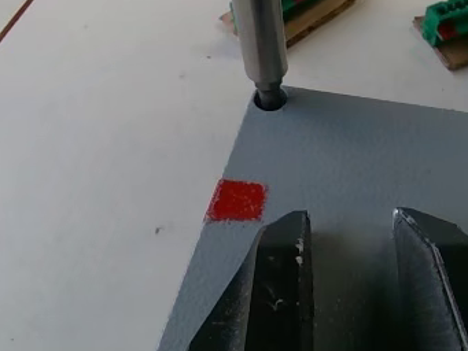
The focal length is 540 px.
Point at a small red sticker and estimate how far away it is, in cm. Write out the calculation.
Location: (239, 199)
Opposite edges: (212, 200), (264, 200)
Apparent span = 264 - 212 = 52 px
Actual span: about 1.1 cm
Depth = focal length * actual span / apparent span = 540 * 1.1 / 52 = 11.4 cm
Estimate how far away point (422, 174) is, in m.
0.11
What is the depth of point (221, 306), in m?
0.07
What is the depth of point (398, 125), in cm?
11.7
